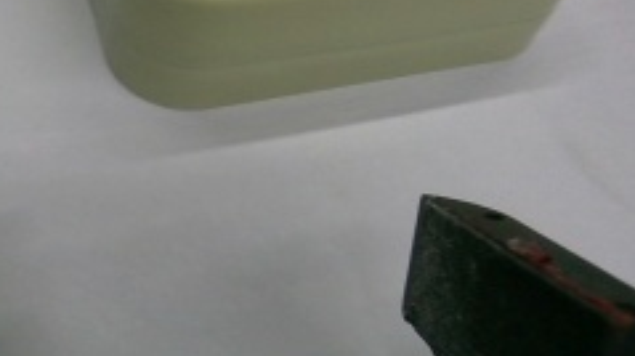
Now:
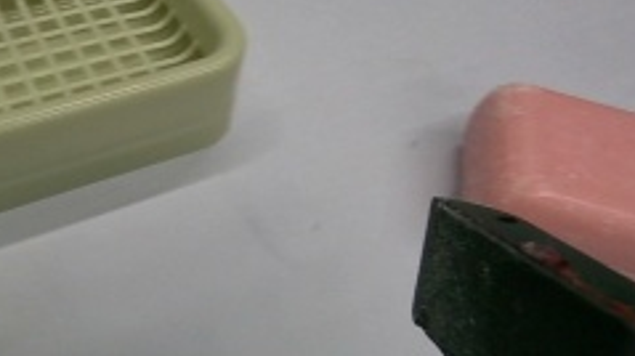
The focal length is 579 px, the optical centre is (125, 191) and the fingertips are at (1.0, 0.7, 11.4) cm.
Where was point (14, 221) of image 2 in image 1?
[285, 110]
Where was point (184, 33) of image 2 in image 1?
out of view
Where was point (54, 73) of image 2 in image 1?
out of view
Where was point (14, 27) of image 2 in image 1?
out of view
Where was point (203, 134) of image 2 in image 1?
[504, 42]
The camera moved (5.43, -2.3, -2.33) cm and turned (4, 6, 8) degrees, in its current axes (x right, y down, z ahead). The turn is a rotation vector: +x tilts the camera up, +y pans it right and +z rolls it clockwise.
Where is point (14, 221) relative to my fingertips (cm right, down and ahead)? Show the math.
In image 1: (285, 110)
Lens distortion: small
Without the rotation = (285, 110) rotated by (-4, -6, -8) degrees = (211, 135)
Shift in x = 211 - 14 = 197 px
Pixels from centre = 211 - 125 = 86 px
Depth = (focal length * move right - pixels from centre * move ahead) / shift = (579 * 5.43 - 86 * (-2.33)) / 197 = (3143.97 - (-200.38)) / 197 = 3344.35 / 197 = 17.0 cm
Right of the camera = (x - centre x) * depth / focal length = (14 - 125) * 17.0 / 579 = -3.3 cm
Down from the camera = (y - centre y) * depth / focal length = (221 - 191) * 17.0 / 579 = 0.9 cm
From the fingertips = (right, down, depth) - fingertips = (-3.3, 0.9, 17.0) - (1.0, 0.7, 11.4) = (-4.3, 0.2, 5.6) cm
If I closed now, would that point be between the fingertips? no
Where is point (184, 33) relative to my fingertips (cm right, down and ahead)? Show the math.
In image 1: out of view, so can't triangulate
Depth ~ 19.2 cm
Right of the camera = (x - centre x) * depth / focal length = (184 - 125) * 19.2 / 579 = 2.0 cm
Down from the camera = (y - centre y) * depth / focal length = (33 - 191) * 19.2 / 579 = -5.2 cm
From the fingertips = (right, down, depth) - fingertips = (2.0, -5.2, 19.2) - (1.0, 0.7, 11.4) = (1.0, -5.9, 7.8) cm
If I closed now, would that point be between the fingertips? no
